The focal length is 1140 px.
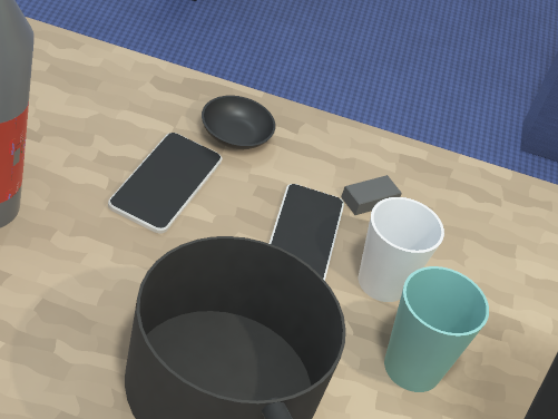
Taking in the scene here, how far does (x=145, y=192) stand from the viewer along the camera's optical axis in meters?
1.31

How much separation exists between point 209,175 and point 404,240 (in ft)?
0.80

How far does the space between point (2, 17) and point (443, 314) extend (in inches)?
21.21

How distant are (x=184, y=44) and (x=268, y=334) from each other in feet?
5.14

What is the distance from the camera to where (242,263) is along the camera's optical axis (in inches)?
45.79

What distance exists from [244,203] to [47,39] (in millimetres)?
360

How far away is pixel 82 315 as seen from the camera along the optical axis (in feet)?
3.85

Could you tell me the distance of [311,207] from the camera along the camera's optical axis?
135.0cm

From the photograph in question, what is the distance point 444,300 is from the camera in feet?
3.92

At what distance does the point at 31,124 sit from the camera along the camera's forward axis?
4.455 feet

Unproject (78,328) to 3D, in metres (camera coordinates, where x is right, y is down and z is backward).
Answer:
(-0.204, 0.121, -1.163)

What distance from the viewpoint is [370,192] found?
1372 millimetres

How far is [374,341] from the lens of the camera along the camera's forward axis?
4.058 ft

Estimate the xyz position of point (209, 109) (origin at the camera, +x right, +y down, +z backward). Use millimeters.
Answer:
(-86, -124, -1420)

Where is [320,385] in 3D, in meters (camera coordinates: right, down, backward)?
(0.037, 0.159, -1.037)

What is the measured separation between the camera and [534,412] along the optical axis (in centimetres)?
87.8
